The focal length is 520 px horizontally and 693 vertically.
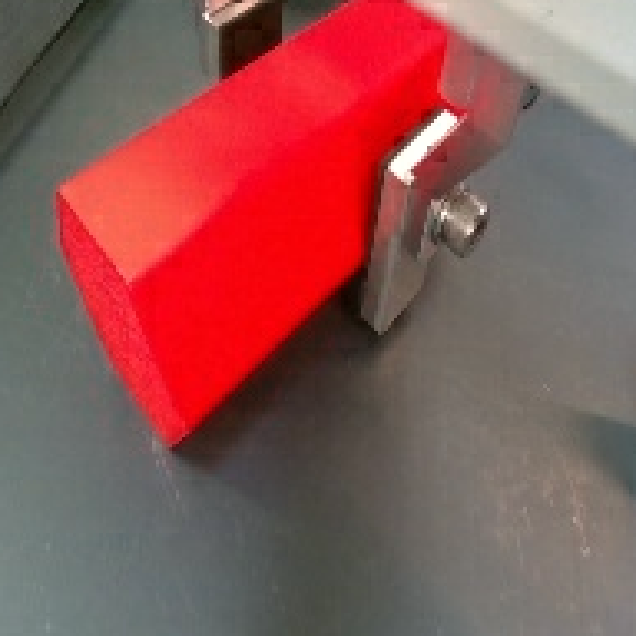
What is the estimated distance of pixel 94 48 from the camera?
0.200 metres

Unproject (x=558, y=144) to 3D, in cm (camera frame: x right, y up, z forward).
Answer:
(8.5, 4.6, 19.1)

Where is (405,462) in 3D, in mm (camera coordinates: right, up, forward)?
(21, -26, 125)

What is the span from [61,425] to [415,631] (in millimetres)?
88

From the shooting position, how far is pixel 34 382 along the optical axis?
0.126 meters

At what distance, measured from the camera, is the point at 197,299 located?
10.2cm

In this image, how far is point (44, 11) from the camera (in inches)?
7.27

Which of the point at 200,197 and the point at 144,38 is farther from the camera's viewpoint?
the point at 144,38

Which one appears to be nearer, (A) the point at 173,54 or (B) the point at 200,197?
(B) the point at 200,197

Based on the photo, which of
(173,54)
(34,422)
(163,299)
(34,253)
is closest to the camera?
(163,299)

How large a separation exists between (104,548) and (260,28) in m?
0.108

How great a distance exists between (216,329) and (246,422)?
0.025 meters

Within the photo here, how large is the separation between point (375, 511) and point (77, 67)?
0.167 m

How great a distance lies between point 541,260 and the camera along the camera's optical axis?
0.162m

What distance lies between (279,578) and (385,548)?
2.4 centimetres

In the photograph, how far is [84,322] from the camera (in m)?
0.136

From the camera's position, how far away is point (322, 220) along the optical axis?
0.122 m

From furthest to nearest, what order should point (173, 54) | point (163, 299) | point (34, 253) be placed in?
1. point (173, 54)
2. point (34, 253)
3. point (163, 299)

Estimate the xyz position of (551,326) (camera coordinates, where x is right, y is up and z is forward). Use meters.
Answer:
(0.065, -0.002, 0.150)

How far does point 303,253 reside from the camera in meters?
0.120

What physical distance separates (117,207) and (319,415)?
0.061 metres

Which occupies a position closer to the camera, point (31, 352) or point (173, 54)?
point (31, 352)

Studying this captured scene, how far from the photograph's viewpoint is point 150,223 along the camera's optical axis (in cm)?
9.7
